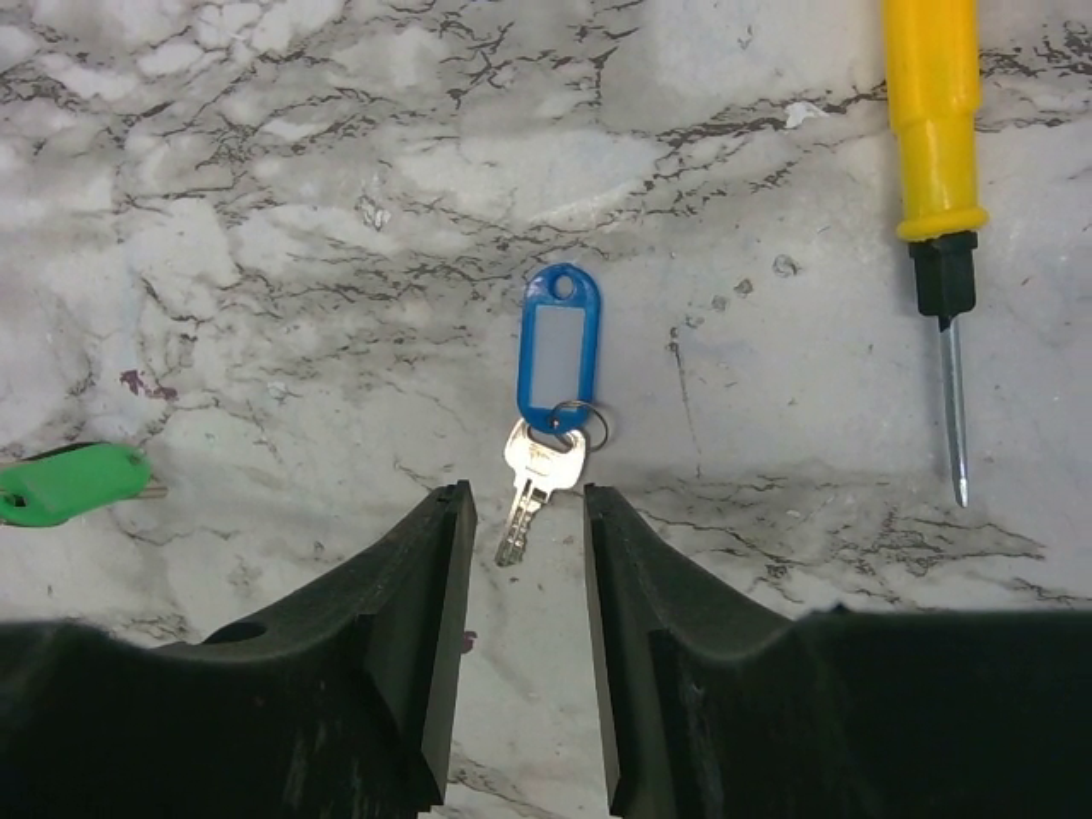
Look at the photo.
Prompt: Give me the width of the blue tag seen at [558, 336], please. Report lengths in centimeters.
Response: 2.2 centimetres.

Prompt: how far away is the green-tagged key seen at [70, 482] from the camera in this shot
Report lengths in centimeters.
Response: 21.3 centimetres.

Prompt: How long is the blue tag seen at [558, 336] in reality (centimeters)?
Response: 4.9 centimetres.

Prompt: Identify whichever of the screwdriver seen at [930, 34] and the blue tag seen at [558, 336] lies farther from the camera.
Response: The blue tag.

